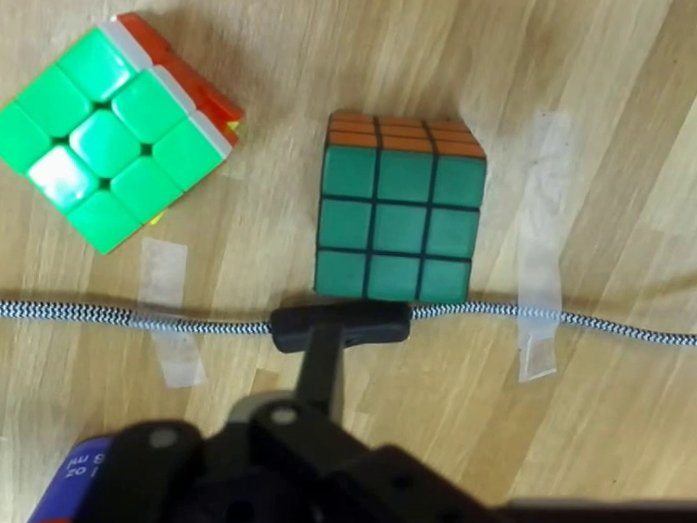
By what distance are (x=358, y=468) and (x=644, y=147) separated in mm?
232

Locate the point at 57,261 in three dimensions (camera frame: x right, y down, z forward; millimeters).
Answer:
(-121, 0, 296)

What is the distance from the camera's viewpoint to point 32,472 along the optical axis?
1.105 ft

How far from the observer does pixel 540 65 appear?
0.863 feet

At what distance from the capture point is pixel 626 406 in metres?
0.33

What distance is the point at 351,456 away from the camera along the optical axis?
0.10m

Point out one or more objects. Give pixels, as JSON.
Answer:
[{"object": "braided cord", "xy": [628, 333]}]

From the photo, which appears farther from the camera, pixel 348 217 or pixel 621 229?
pixel 621 229

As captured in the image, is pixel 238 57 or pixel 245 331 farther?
pixel 245 331

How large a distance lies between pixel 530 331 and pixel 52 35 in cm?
22.9

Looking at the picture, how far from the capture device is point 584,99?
0.27 m

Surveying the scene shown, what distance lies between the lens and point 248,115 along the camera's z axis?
10.66 inches

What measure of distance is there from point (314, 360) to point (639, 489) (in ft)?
0.93

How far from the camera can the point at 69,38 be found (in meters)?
0.26

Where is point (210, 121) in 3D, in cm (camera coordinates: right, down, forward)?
(-4.5, -4.6, 22.8)

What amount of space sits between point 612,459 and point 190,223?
0.780 feet

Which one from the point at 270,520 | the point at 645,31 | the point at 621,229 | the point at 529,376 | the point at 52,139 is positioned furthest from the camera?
the point at 529,376

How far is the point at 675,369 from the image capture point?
317mm
